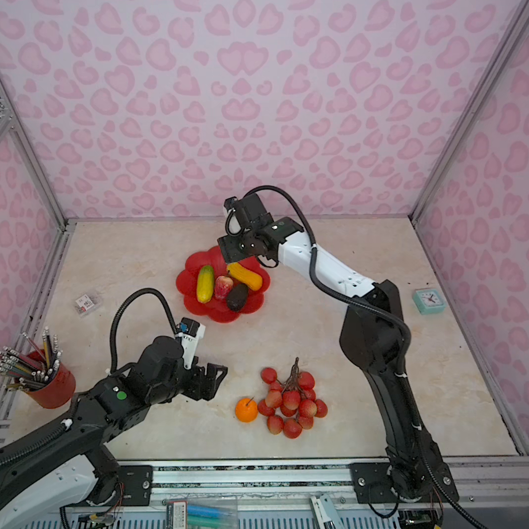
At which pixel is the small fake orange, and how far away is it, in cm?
(246, 410), 81.0 cm
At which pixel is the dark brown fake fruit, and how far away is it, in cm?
(237, 295), 99.2 cm
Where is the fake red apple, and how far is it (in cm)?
(222, 284), 101.4 cm
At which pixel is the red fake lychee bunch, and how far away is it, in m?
(291, 405), 0.796 m
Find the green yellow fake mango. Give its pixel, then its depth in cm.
(204, 281), 101.8 cm
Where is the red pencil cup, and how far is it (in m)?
(64, 386), 0.803 m
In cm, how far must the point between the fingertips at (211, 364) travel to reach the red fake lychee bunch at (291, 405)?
19.0
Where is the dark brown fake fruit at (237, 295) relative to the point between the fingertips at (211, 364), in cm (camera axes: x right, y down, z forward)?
6.5, -12.8, 18.5
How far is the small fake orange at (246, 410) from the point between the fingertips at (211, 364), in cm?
12.6
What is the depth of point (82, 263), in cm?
113.8
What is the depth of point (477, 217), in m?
1.000
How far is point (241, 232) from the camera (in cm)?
85.6
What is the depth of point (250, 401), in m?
0.813
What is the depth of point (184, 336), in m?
0.715
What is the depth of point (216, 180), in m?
1.154
